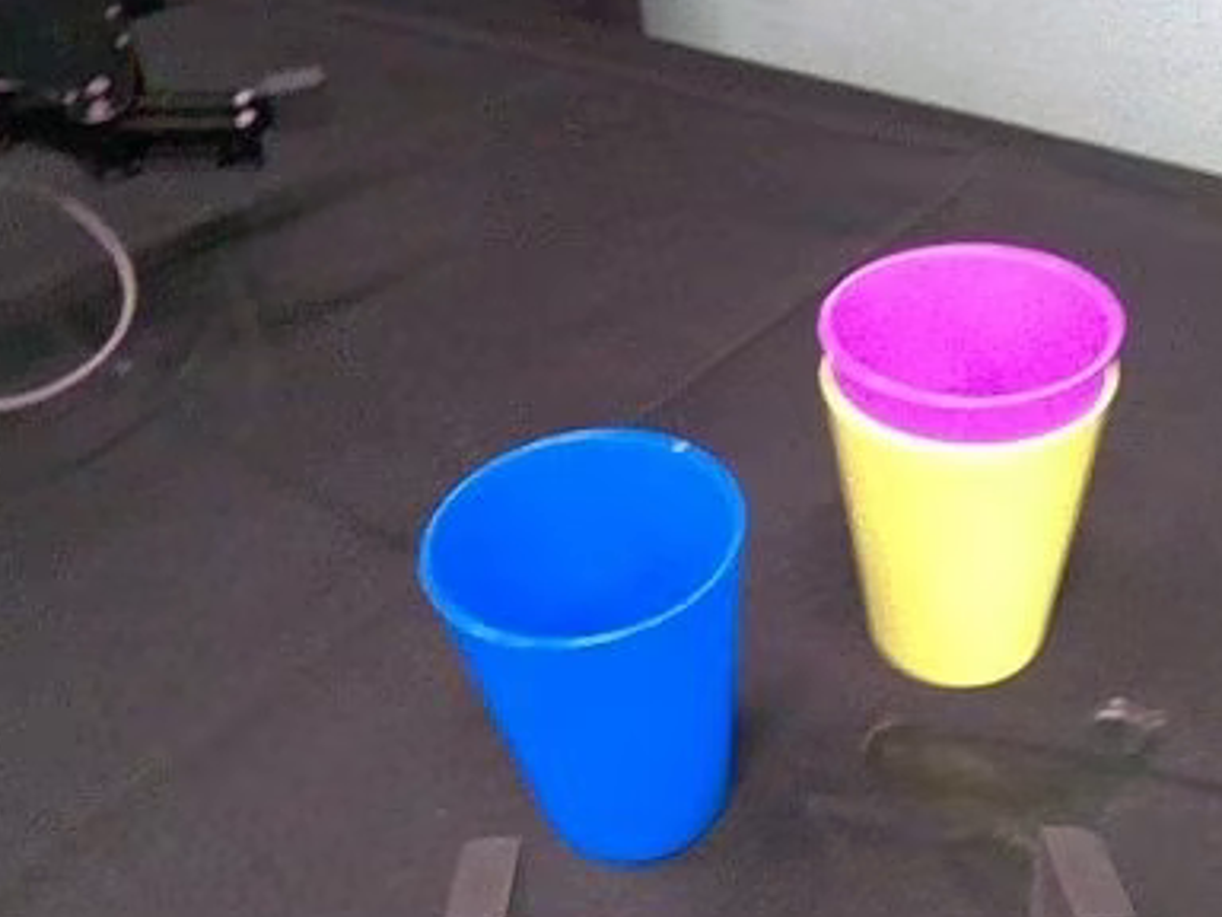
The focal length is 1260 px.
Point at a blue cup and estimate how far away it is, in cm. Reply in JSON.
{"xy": [583, 561], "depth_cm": 28.8}
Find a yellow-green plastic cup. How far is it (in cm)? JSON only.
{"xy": [959, 523], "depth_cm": 26.9}
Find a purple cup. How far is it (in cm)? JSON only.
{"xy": [959, 342], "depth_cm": 30.4}
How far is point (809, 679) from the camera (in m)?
0.32
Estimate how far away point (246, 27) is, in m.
0.79
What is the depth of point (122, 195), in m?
0.60
